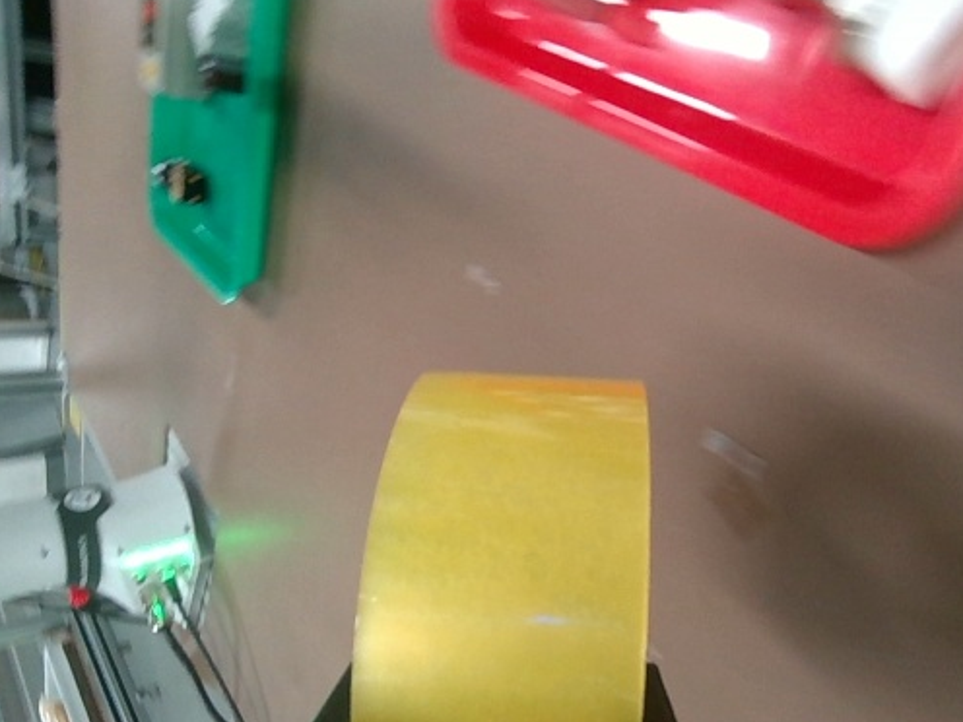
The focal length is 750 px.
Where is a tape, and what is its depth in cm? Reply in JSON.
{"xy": [503, 592], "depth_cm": 12.8}
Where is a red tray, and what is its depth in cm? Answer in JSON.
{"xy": [762, 115], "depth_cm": 32.9}
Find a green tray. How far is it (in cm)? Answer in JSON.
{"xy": [224, 134], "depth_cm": 74.4}
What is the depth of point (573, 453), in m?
0.141
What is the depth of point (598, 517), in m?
0.132
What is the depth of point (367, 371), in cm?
61.0
